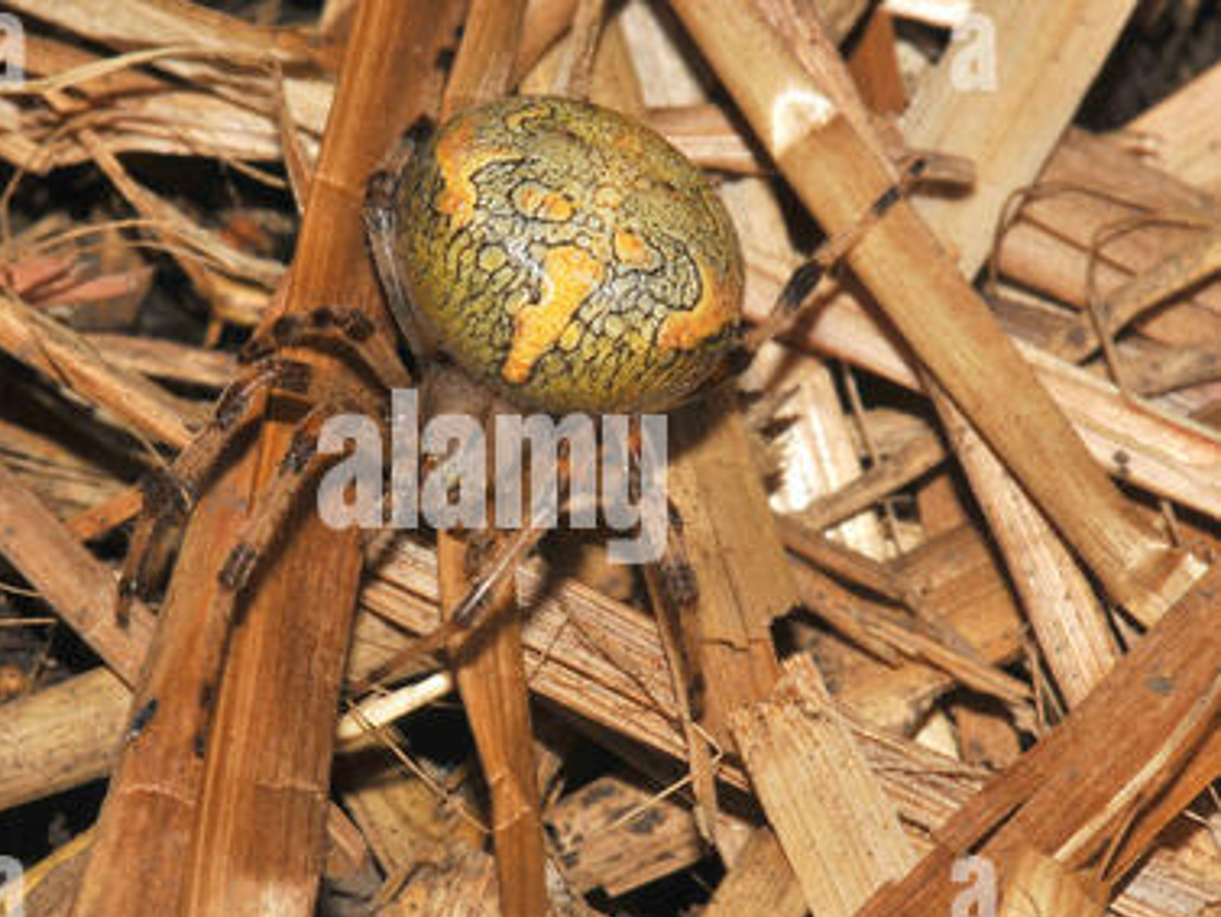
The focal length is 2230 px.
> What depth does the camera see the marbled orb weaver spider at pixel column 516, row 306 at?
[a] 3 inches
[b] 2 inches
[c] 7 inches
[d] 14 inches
[a] 3 inches
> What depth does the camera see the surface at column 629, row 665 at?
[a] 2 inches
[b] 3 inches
[b] 3 inches
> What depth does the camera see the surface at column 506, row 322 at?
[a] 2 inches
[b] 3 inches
[b] 3 inches
